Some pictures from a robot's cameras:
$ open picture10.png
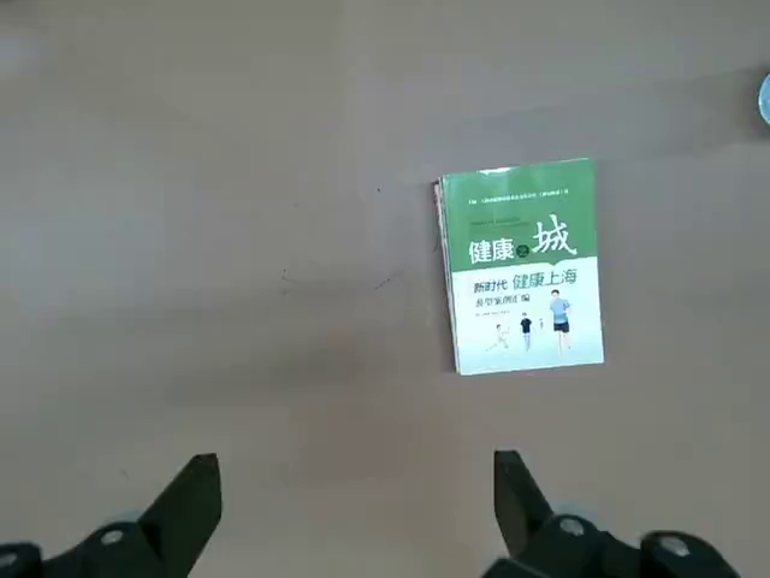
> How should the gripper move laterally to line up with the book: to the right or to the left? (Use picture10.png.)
right
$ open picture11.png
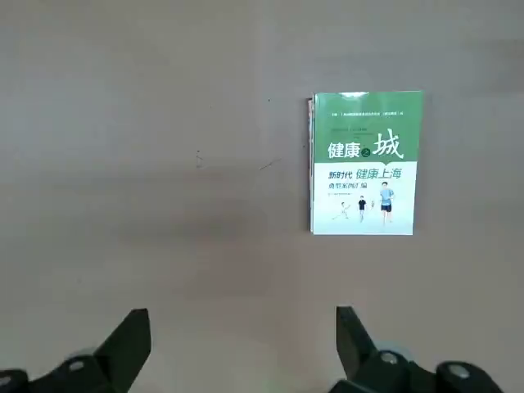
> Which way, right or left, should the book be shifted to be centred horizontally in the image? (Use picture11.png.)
left
